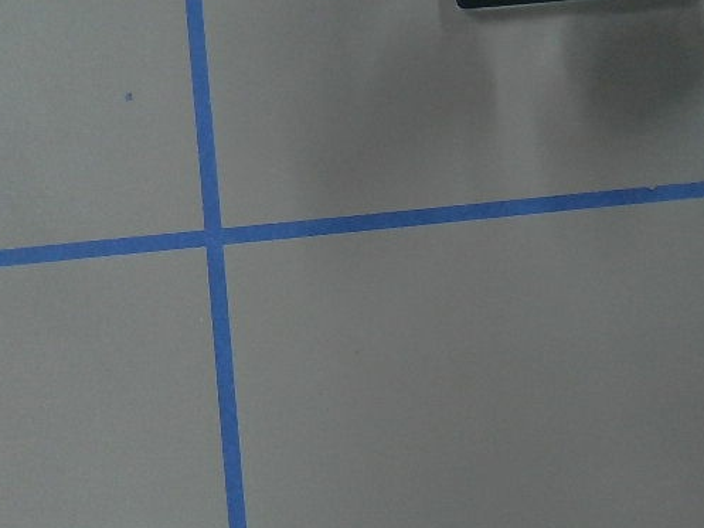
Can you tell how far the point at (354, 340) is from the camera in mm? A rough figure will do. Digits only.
391
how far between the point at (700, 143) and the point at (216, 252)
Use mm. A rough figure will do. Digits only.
305
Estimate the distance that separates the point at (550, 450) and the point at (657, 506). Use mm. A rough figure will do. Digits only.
71
